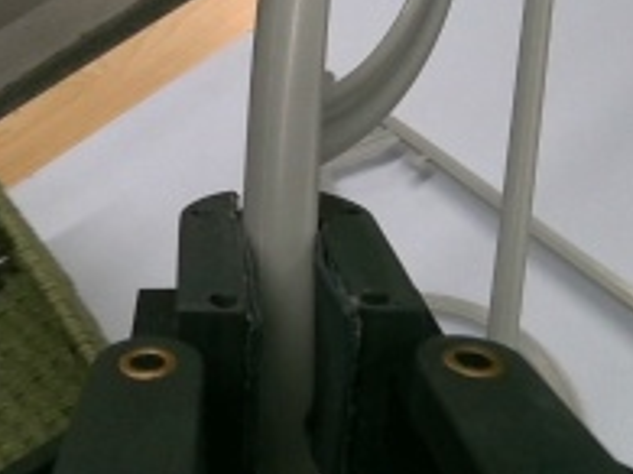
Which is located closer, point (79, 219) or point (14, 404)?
point (14, 404)

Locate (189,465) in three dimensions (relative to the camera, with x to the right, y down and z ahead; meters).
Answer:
(-0.011, 0.019, 0.059)

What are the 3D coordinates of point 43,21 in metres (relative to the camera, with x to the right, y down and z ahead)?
(-0.641, -0.510, 1.565)

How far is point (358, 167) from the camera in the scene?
17.38 inches

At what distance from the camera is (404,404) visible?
0.265 feet

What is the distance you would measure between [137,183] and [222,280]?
38.2cm

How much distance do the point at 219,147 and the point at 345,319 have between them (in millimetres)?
392

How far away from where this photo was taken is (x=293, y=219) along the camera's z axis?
0.094m

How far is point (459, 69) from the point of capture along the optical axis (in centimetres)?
48.4

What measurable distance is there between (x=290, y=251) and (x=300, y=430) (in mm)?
23

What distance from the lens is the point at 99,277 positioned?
1.342 ft

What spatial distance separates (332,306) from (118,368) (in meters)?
0.028

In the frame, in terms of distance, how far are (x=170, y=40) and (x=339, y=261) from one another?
50.7 centimetres

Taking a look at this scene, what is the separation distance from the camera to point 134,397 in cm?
6.6

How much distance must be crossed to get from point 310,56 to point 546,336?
0.306m

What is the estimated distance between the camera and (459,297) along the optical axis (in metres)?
0.384

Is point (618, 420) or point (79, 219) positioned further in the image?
point (79, 219)

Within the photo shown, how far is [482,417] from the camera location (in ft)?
0.225

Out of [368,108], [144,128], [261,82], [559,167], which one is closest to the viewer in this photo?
[261,82]

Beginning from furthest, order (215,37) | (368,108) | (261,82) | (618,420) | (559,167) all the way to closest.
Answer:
(215,37), (559,167), (618,420), (368,108), (261,82)

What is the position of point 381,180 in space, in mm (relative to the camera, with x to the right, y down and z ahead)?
(37, -34, 435)

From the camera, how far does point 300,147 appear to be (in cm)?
9.4

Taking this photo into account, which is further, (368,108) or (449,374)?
(368,108)
